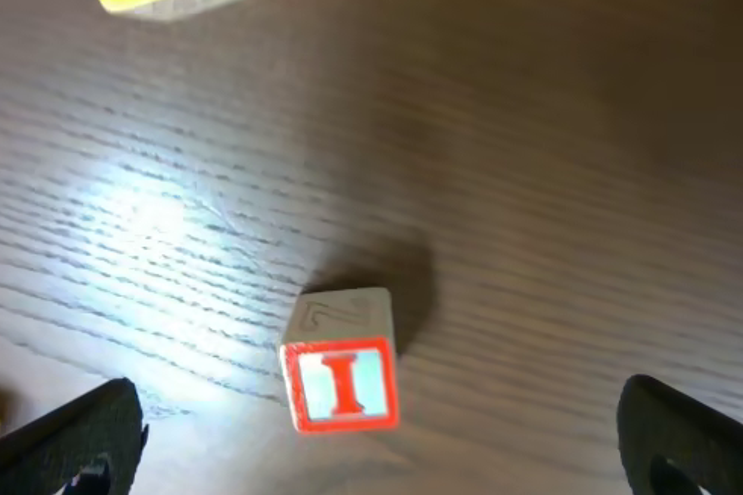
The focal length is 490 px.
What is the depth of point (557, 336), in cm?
16.2
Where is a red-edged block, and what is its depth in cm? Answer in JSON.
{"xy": [338, 373], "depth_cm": 13.4}
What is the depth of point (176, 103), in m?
0.14
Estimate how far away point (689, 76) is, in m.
0.13
